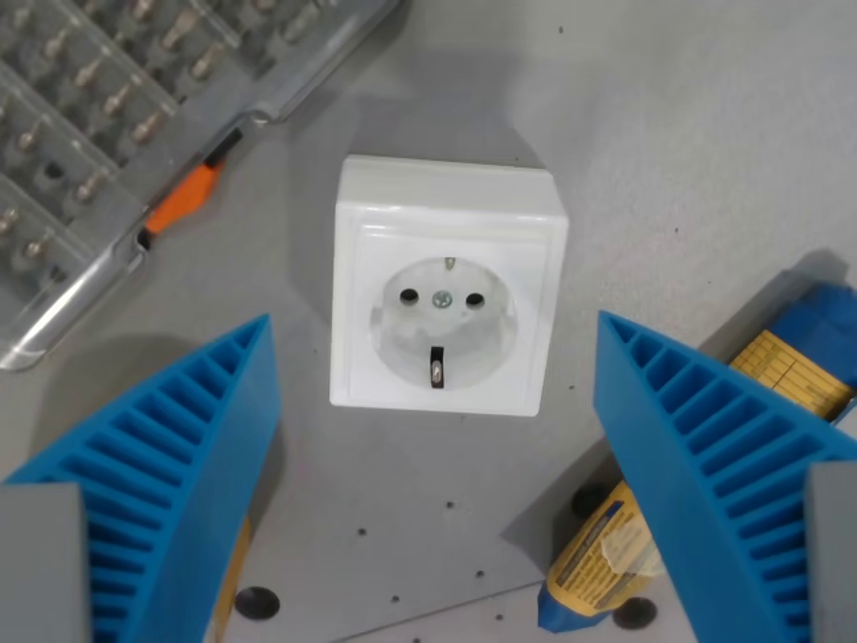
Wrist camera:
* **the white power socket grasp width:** 6.0 centimeters
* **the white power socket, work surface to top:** 5.0 centimeters
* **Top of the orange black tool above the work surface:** 1.9 centimeters
